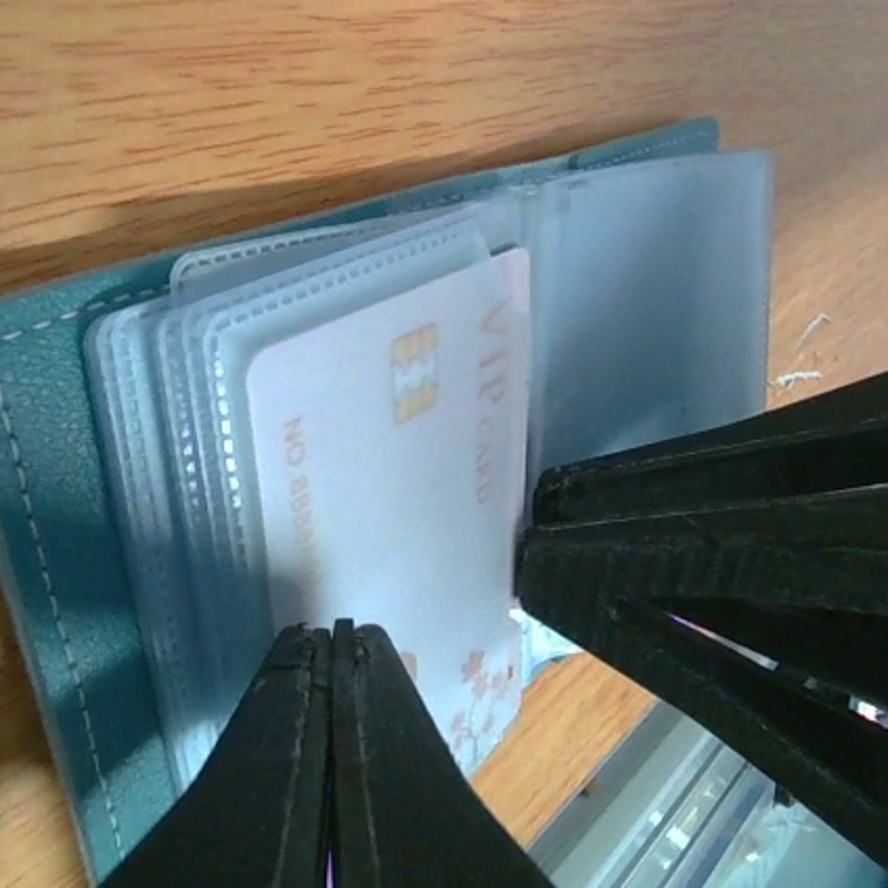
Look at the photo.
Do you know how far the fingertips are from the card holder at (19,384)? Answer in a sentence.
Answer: Distance is 4.8 centimeters.
